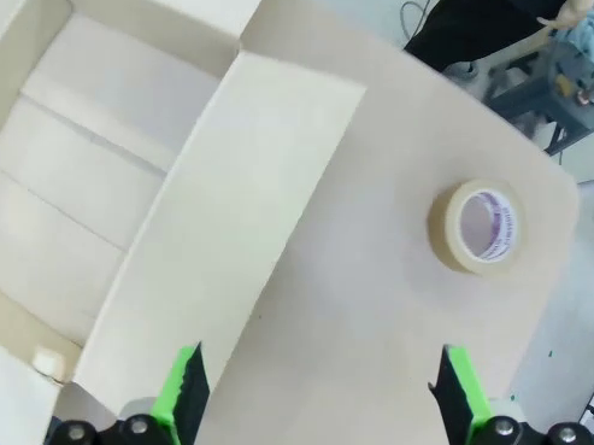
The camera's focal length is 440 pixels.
Determine whether the worktop seen at (369, 294) or the spot at (305, 111) is closer to the camera.
the spot at (305, 111)

need distance the open cardboard box seen at (81, 163) to the worktop seen at (369, 294)
In cm, please.
36.3 centimetres

need distance the tape roll seen at (478, 228) to the spot at (96, 122)
In cm, please.
47.5 centimetres

Tell me how far into the scene the tape roll seen at (478, 228) sits, measured from the camera. In cm, please.
50.2 centimetres

From this vantage point, how far off is the open cardboard box seen at (81, 163), in cm?
44.8 centimetres

What's the camera depth reading for the spot at (70, 407), in cm?
42.9 centimetres

Along the viewing direction, how far away is the spot at (96, 122), in cm?
45.1 centimetres

Does the camera see the spot at (35, 382) from a shorter distance than the spot at (88, 253)? True or false?
true

